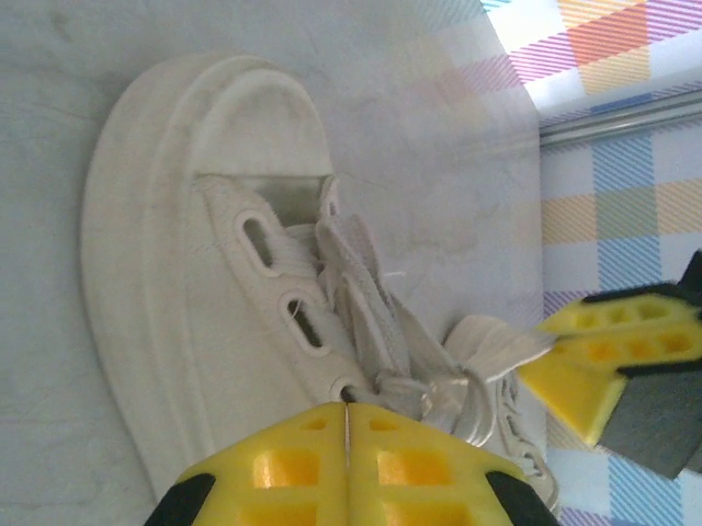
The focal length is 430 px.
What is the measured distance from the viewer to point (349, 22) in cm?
28.7

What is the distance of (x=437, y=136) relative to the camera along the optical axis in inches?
15.44

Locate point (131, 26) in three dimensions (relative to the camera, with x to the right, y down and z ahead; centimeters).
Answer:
(-8.2, -9.1, 16.4)

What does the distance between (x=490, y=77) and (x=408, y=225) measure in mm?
325

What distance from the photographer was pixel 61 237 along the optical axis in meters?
0.14

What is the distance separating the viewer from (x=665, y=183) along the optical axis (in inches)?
27.53

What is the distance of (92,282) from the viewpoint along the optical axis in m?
0.14

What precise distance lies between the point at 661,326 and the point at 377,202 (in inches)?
7.26

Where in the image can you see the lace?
[439, 382]

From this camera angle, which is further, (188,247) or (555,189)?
(555,189)

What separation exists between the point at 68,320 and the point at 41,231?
3.0 cm

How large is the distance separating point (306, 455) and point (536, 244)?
69.4cm

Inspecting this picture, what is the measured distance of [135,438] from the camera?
0.503 feet

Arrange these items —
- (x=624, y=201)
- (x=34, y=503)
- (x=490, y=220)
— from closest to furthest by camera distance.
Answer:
(x=34, y=503) → (x=490, y=220) → (x=624, y=201)

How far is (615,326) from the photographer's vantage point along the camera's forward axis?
0.546 feet

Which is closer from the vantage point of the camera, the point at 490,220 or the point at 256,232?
the point at 256,232

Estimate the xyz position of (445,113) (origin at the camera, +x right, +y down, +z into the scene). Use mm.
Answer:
(97, -145, 413)

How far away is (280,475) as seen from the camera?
7.3cm
